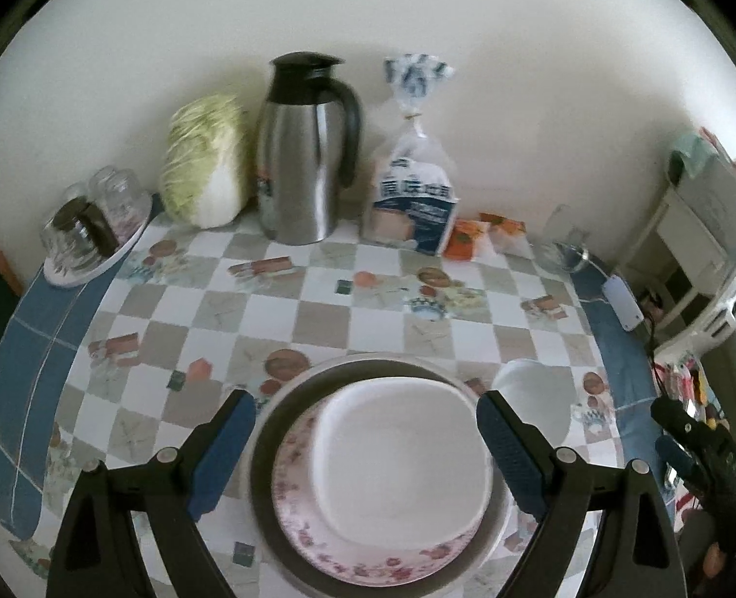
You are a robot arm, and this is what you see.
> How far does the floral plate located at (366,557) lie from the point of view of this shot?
Roughly 0.177 m.
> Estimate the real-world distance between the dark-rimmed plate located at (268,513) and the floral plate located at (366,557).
Roughly 0.090 m.
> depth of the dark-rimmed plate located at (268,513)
Roughly 0.173 m.
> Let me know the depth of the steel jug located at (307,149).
Roughly 0.341 m.
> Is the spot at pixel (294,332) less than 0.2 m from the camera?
No.
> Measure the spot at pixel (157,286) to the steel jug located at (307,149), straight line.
Roughly 0.285 m.
